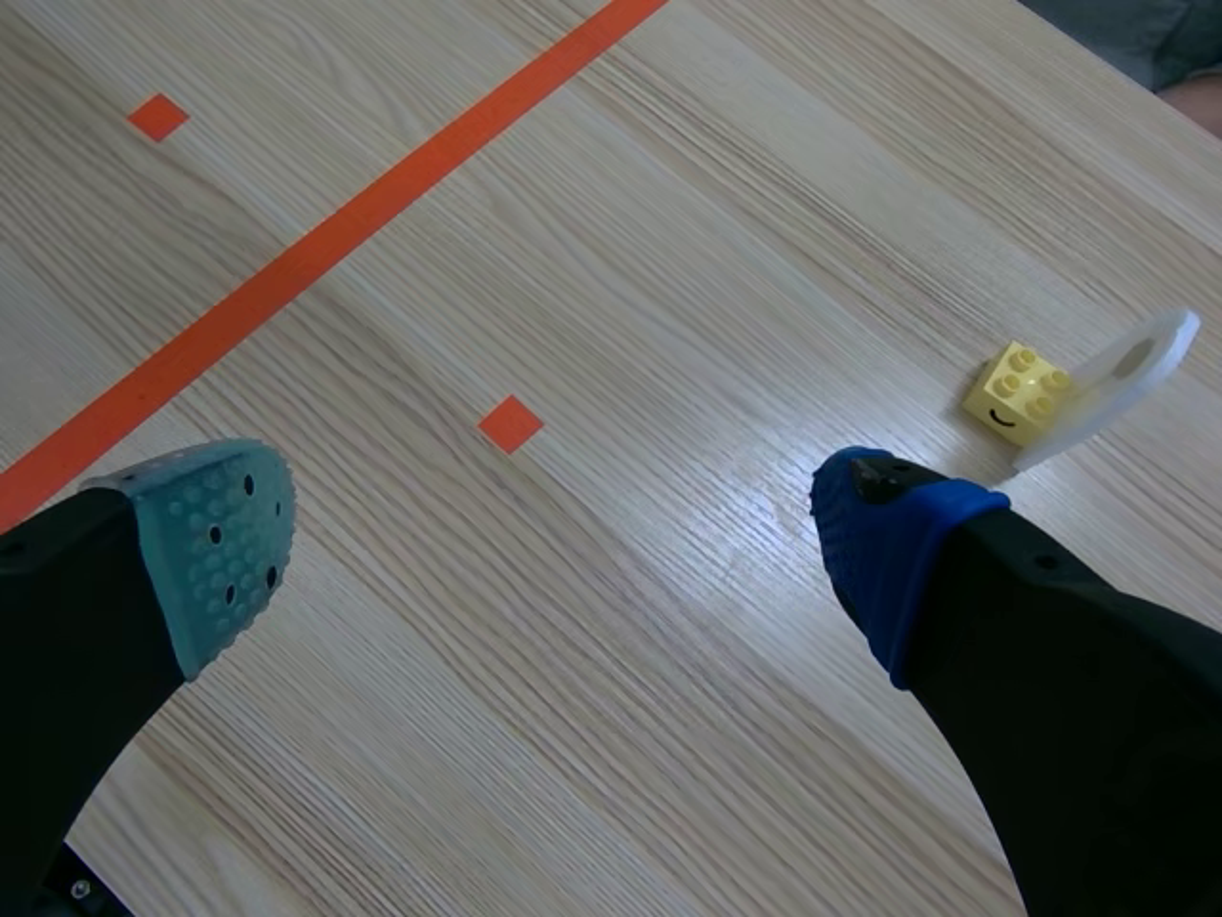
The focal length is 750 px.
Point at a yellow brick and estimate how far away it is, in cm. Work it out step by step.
Location: (1020, 390)
Opposite edges: (996, 430), (1041, 359)
Apparent span = √((1041 - 996)² + (430 - 359)²) = 84 px
Physical span ≈ 3.8 cm
Distance from the camera = focal length × physical span / apparent span = 750 × 3.8 / 84 = 33.9 cm
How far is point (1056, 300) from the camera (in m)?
0.375
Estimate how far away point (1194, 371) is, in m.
0.372
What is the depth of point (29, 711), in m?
0.073
